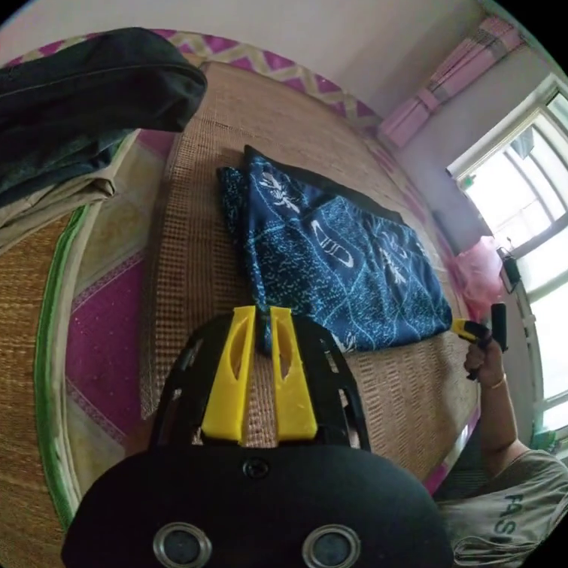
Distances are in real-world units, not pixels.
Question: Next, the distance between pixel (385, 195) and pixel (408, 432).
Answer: Roughly 35.5 in in a straight line.

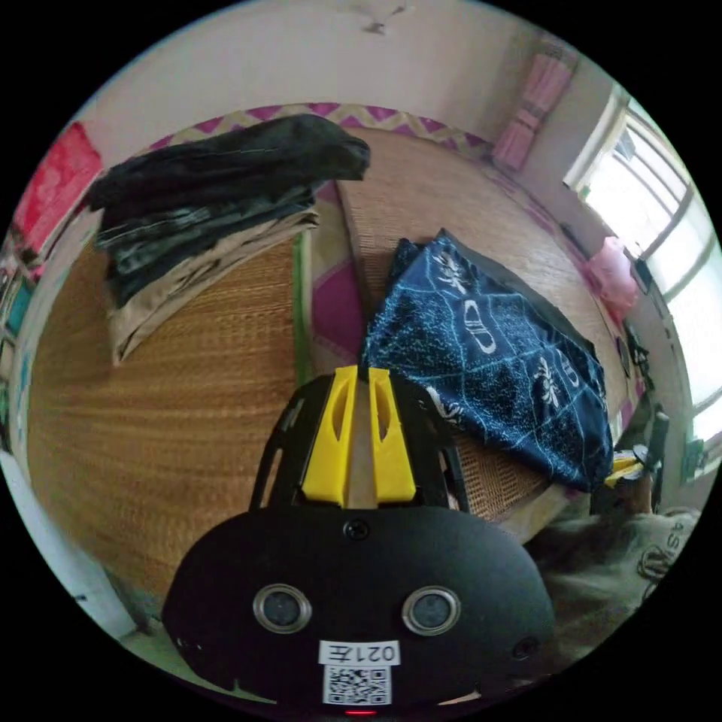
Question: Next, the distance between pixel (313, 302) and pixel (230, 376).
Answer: Roughly 7.2 in in a straight line.

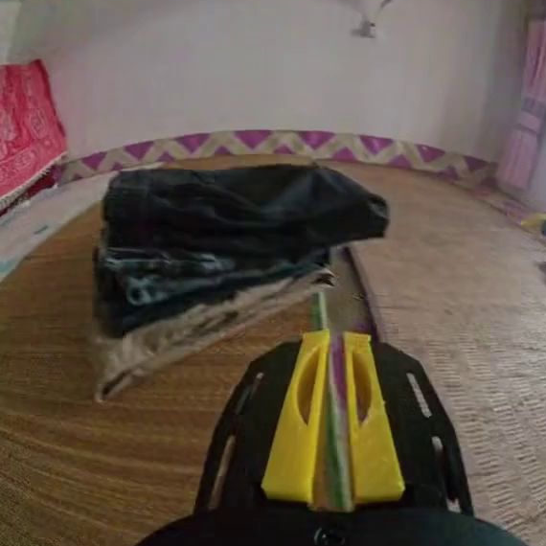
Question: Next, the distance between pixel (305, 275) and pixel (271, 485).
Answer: Roughly 20.0 in in a straight line.

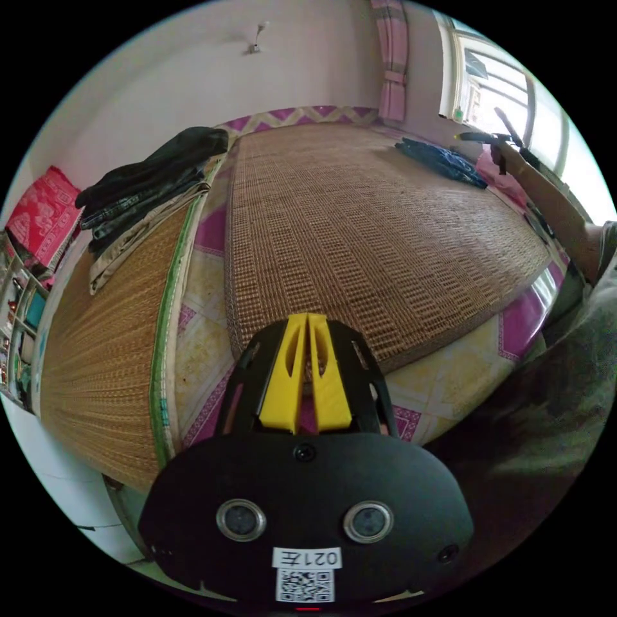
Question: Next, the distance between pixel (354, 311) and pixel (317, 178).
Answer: Roughly 17.3 in in a straight line.

